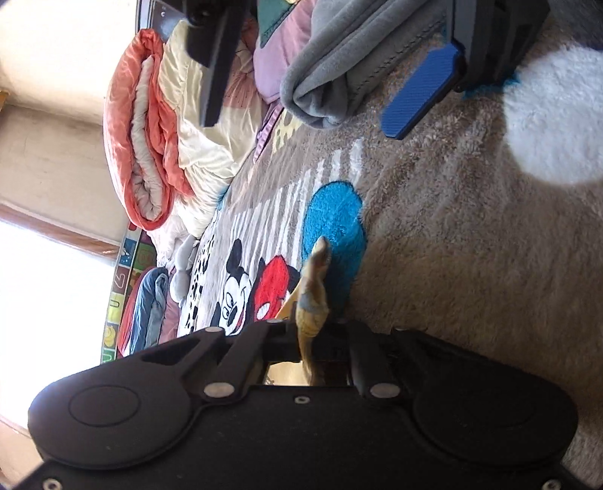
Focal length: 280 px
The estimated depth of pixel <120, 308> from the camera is 1380 mm.
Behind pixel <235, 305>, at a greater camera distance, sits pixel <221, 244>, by 187 mm.
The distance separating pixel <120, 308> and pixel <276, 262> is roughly 1584 mm.
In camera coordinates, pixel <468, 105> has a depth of 99 mm.
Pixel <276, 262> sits 256 mm from the camera.
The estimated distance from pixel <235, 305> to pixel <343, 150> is 229 mm.
